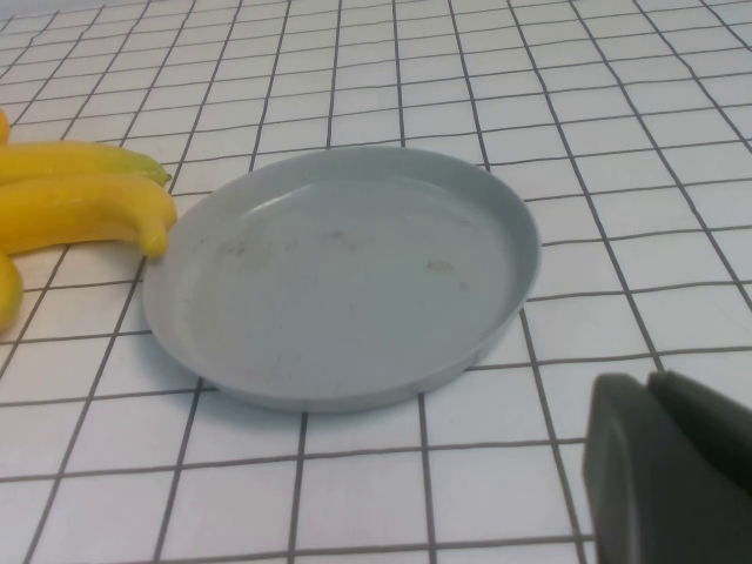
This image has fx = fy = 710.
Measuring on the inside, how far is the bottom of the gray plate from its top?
around 15 mm

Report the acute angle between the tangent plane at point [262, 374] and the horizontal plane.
around 2 degrees

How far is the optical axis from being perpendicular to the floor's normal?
around 40 degrees

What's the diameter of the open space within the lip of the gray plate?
around 183 mm

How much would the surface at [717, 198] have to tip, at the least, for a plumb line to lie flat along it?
around 90 degrees

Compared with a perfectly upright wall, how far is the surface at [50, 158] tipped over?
around 73 degrees

